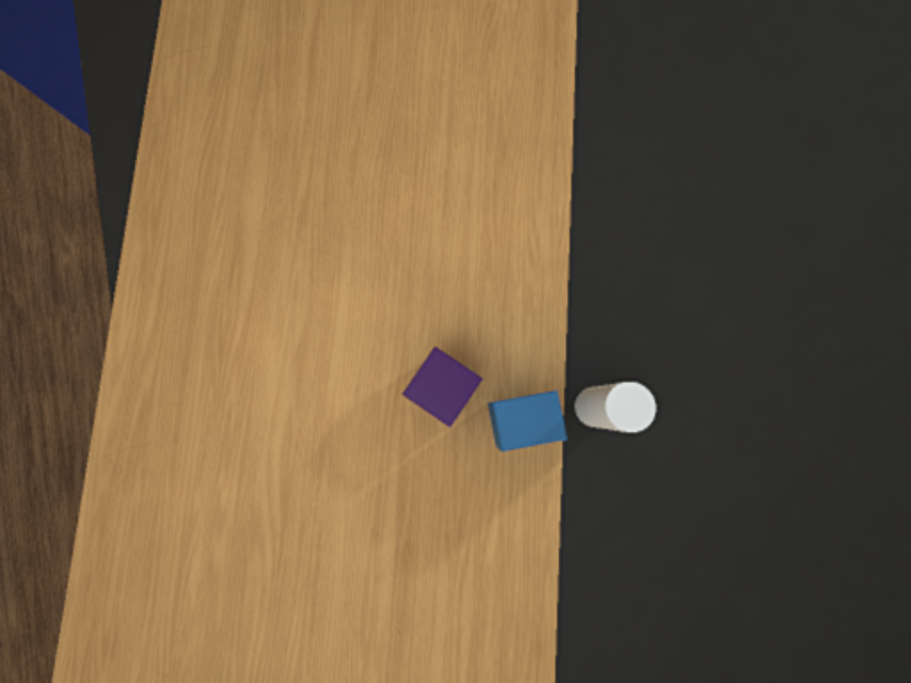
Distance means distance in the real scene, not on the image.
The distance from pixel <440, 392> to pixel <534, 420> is 6.5 centimetres.
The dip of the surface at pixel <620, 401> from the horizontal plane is 1°.
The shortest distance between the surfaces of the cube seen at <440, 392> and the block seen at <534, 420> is 1.3 centimetres.
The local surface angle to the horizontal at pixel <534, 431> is 0°.
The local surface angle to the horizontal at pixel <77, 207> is 90°.
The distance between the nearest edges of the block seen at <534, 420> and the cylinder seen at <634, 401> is 2.1 centimetres.
